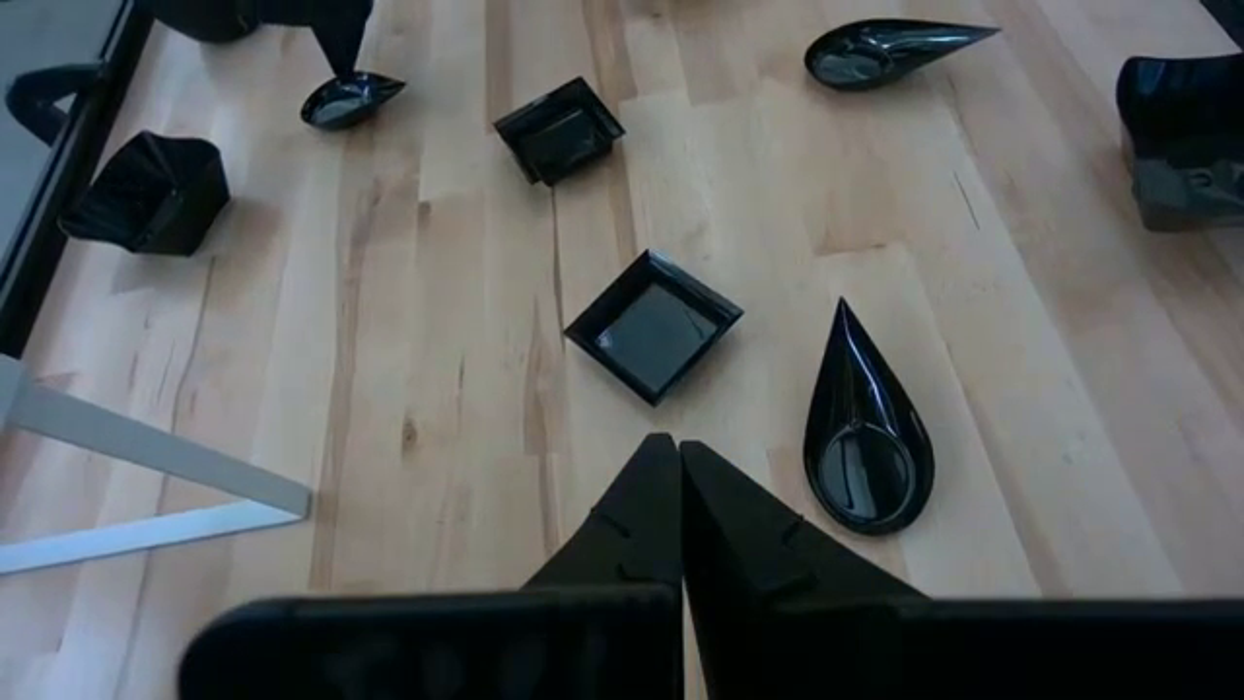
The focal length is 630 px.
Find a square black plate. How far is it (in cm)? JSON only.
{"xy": [654, 321], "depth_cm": 30.7}
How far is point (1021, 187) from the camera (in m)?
0.307
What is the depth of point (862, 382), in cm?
26.2
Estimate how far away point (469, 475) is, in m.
0.299
